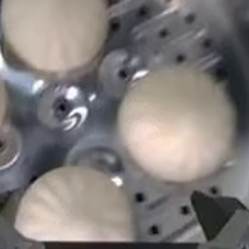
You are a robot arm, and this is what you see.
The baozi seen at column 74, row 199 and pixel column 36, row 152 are 2 inches apart.
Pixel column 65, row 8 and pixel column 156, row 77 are 3 inches apart.
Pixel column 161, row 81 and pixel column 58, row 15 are 3 inches apart.
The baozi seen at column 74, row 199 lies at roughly 11 inches from the camera.
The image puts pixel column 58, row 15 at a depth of 11 inches.
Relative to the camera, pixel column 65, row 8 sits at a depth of 11 inches.
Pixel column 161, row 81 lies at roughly 11 inches from the camera.
